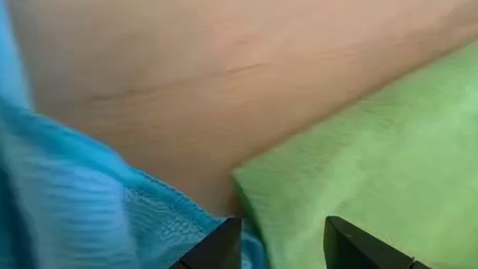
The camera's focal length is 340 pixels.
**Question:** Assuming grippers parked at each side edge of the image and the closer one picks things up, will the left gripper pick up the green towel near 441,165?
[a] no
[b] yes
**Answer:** a

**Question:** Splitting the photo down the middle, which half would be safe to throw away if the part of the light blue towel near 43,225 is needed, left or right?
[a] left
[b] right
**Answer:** b

